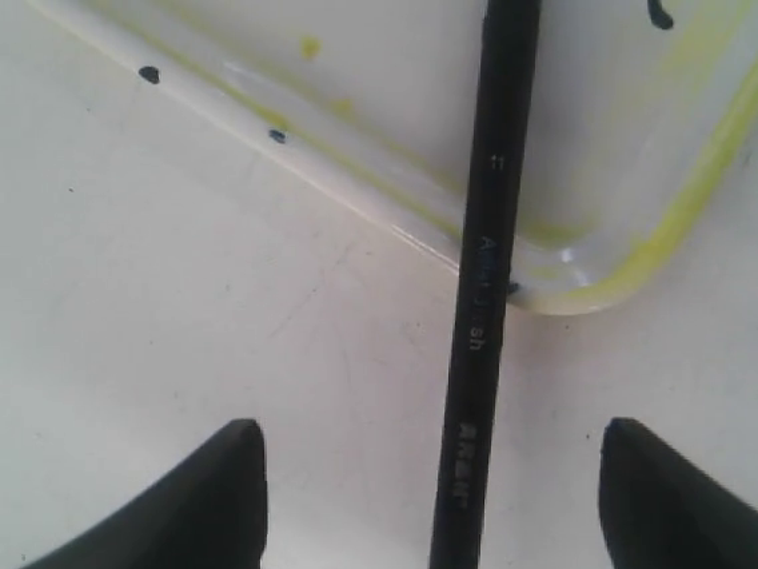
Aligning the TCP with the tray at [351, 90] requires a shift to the left.
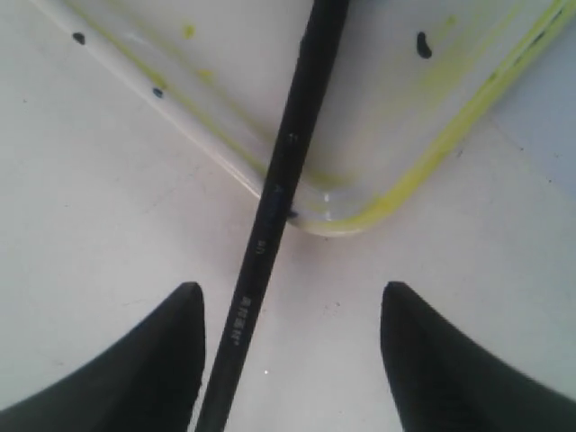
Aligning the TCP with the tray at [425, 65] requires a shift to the right.
